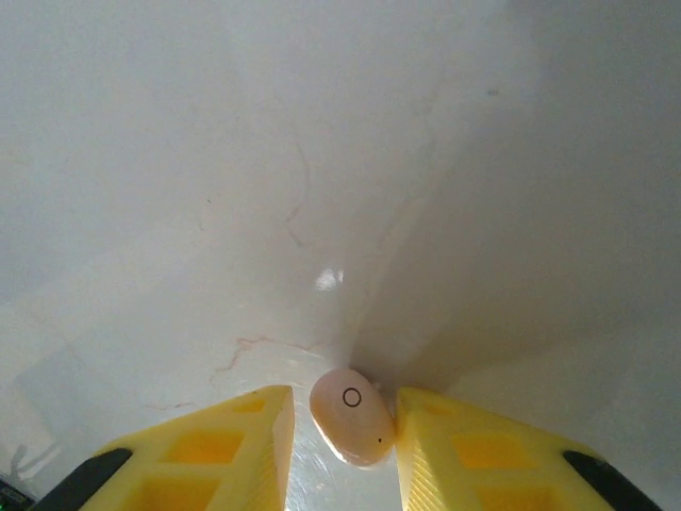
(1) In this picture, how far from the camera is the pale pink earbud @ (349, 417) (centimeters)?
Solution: About 9.0 cm from the camera.
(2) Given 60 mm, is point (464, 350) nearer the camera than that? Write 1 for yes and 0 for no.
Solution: 0
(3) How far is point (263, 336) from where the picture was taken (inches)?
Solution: I'd estimate 4.3 in.
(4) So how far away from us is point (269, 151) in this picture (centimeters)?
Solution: It's 7.9 cm away.
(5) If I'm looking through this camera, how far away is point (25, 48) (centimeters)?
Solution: I'd estimate 9.8 cm.
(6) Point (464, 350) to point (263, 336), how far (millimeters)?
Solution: Straight line: 52 mm.
